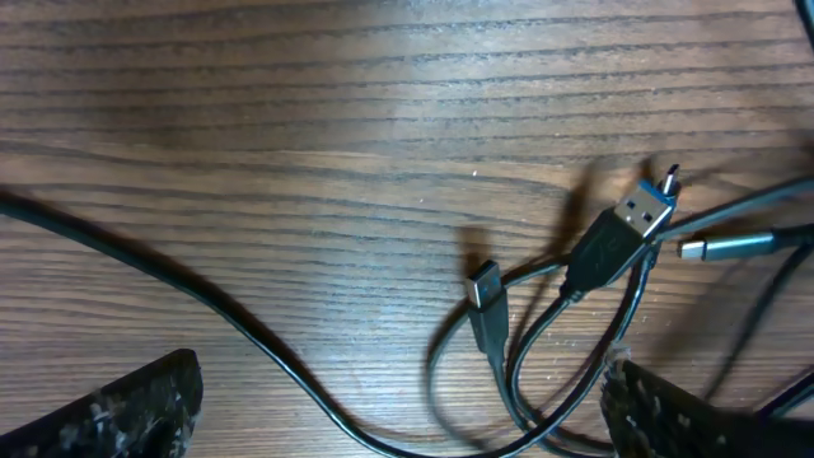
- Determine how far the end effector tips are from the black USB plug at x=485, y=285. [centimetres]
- 6.3 cm
